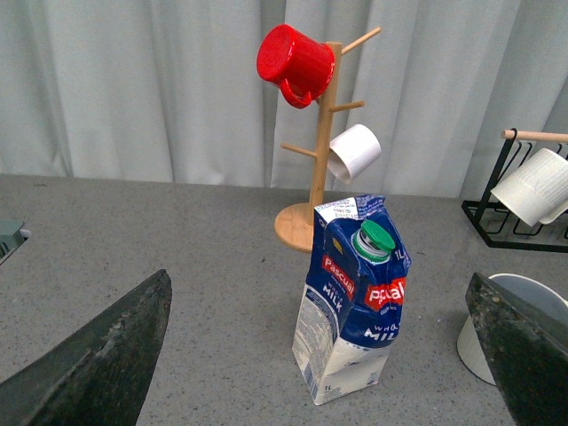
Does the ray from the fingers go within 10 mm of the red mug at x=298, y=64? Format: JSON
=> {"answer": false}
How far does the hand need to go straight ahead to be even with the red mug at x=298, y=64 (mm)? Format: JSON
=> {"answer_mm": 350}
